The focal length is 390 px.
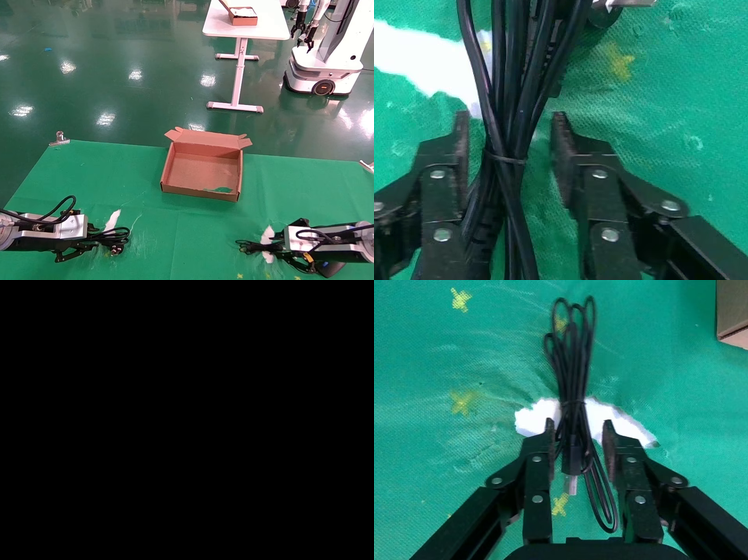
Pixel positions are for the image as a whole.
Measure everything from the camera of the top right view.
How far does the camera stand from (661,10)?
159 millimetres

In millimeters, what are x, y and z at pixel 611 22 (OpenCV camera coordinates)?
(18, -43, 144)

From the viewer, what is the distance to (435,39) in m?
0.164

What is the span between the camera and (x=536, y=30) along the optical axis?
14.4cm

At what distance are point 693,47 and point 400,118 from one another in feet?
0.421

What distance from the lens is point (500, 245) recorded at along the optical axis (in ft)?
0.582

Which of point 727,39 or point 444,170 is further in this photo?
point 727,39

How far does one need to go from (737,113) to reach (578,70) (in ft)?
0.207

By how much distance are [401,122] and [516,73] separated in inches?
2.64

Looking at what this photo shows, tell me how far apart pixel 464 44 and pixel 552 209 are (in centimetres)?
8.1

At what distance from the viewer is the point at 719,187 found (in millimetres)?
170

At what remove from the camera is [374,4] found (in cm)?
16.1

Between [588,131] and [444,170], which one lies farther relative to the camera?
[588,131]

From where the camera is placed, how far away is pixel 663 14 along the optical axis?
159 millimetres

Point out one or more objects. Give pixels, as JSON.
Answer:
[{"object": "power cord", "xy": [510, 37]}]

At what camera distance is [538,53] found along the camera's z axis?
137mm

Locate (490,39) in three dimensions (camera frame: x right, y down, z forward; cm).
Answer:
(-3.0, -4.2, 16.0)
